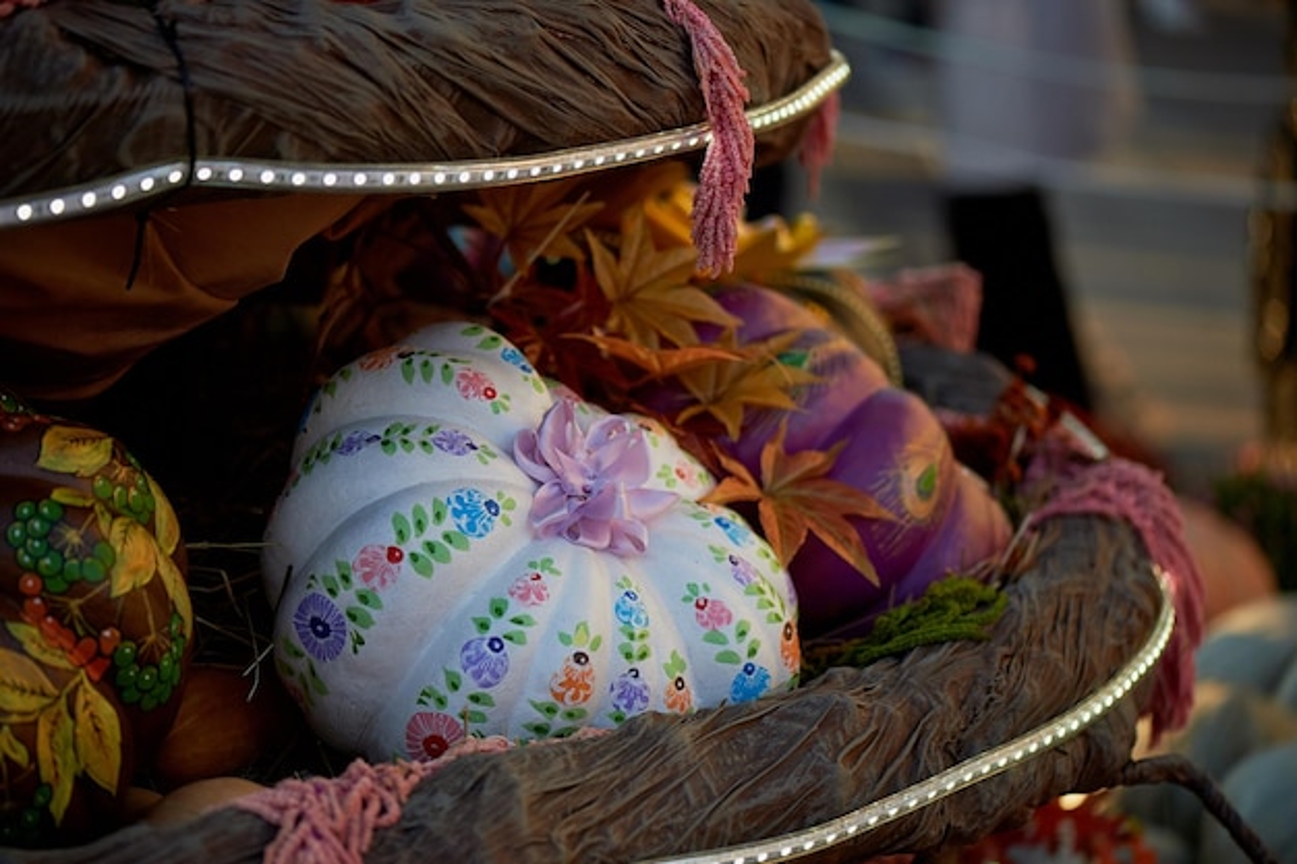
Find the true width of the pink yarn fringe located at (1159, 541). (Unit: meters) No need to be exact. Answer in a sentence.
A gripper closing on the pink yarn fringe located at (1159, 541) needs an opening of about 0.07 m.
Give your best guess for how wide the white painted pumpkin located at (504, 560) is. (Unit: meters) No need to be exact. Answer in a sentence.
Width-wise, the white painted pumpkin located at (504, 560) comes in at 0.24 m.
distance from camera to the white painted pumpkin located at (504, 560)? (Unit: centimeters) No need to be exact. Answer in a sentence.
The white painted pumpkin located at (504, 560) sits 126 cm from the camera.
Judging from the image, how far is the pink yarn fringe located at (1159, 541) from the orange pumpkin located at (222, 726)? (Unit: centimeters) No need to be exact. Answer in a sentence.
The segment joining the pink yarn fringe located at (1159, 541) and the orange pumpkin located at (222, 726) has a length of 54 cm.
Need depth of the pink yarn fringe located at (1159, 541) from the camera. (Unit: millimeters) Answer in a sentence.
The pink yarn fringe located at (1159, 541) has a depth from the camera of 1529 mm.
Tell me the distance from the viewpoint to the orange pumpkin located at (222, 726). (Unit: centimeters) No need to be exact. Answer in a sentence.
The distance between the lens and the orange pumpkin located at (222, 726) is 128 cm.
